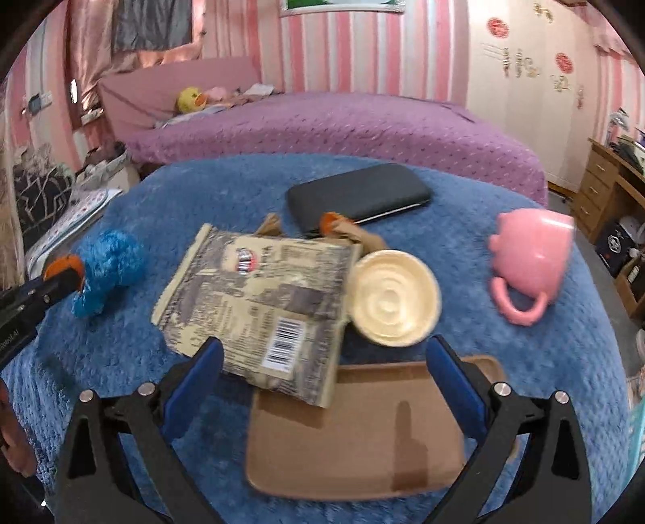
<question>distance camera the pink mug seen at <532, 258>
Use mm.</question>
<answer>~137 millimetres.</answer>
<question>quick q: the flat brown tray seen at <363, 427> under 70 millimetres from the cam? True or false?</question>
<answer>False.</answer>
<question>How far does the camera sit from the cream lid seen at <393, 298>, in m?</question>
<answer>~0.150 metres.</answer>
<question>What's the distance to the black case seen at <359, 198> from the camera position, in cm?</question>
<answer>~24.7 centimetres.</answer>
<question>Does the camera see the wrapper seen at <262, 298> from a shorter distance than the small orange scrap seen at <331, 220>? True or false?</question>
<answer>True.</answer>
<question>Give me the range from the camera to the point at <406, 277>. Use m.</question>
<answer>~0.154 metres.</answer>
